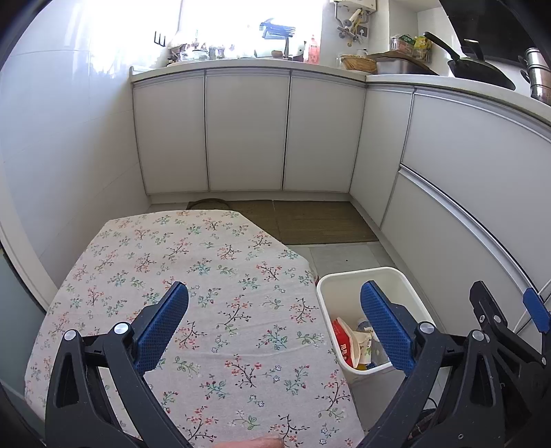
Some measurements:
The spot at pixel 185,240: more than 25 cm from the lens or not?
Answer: Yes
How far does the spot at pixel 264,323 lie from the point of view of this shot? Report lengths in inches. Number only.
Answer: 13.0
